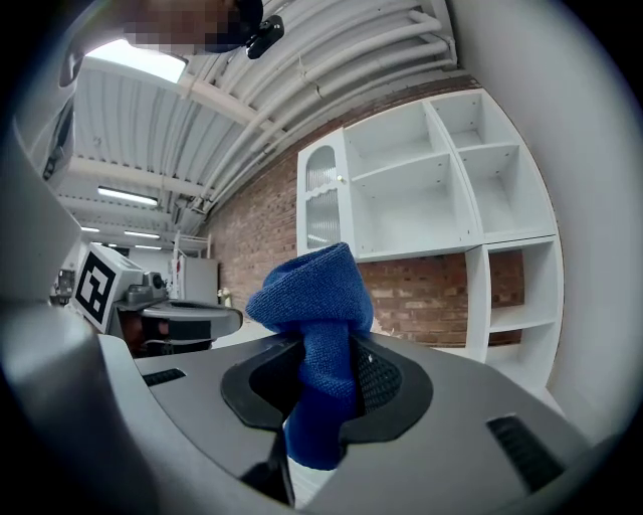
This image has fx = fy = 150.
Tell me the distance from the camera to the spot at (452, 320). (Unit: m)
Answer: 0.56 m
Tell me the distance from the camera to the spot at (202, 285). (Unit: m)
Answer: 1.81 m
Tell me the distance from the camera to the spot at (213, 144). (Unit: m)
Answer: 1.46 m
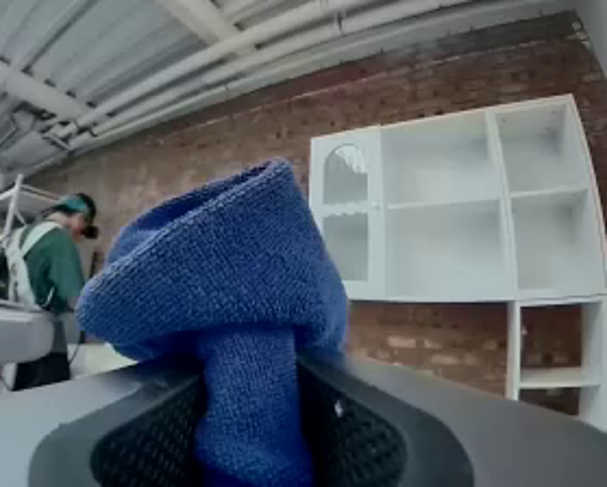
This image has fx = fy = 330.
Tell me the distance from the camera to the spot at (492, 314). (Unit: m)
Answer: 1.20 m
Tell me the distance from the camera to the spot at (127, 11). (Unit: m)
Answer: 1.61 m
Tell me the distance from the camera to the spot at (312, 9). (Unit: m)
Answer: 1.26 m
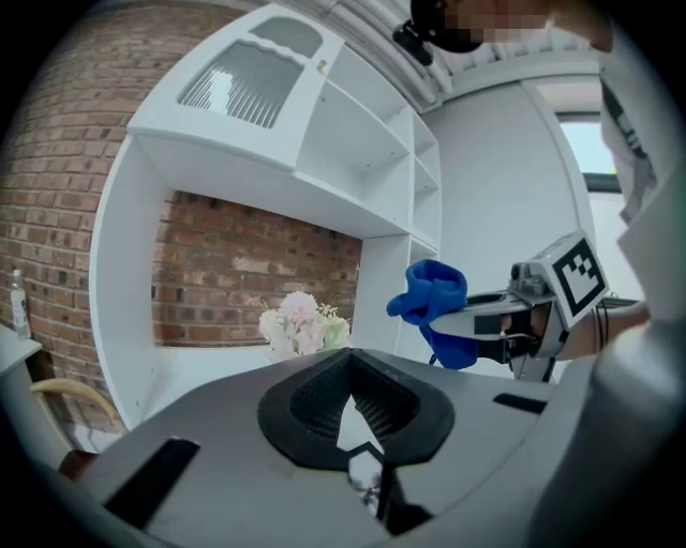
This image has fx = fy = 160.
Tell me the distance from the camera to the spot at (284, 355). (Unit: m)
Answer: 0.19 m
Tell me the distance from the camera to the spot at (252, 305). (Unit: m)
Answer: 0.50 m
Tell me the distance from the camera to the spot at (294, 339). (Unit: m)
Answer: 0.20 m
